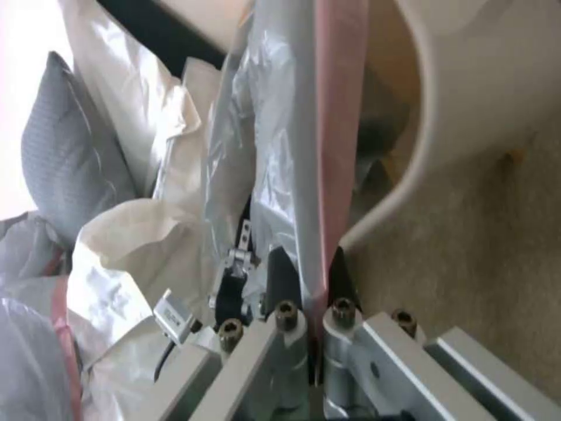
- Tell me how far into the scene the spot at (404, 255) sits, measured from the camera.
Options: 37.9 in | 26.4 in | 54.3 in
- 26.4 in
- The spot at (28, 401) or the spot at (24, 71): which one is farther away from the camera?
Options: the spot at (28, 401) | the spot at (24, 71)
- the spot at (24, 71)
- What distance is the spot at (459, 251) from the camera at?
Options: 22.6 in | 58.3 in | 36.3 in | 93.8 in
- 22.6 in
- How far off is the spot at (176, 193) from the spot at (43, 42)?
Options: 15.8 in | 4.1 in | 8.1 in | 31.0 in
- 15.8 in
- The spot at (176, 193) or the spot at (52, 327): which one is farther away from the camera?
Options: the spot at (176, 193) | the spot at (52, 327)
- the spot at (176, 193)
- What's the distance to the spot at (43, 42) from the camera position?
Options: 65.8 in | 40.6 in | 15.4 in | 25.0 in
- 25.0 in
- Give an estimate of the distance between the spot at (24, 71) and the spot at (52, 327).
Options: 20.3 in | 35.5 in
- 20.3 in
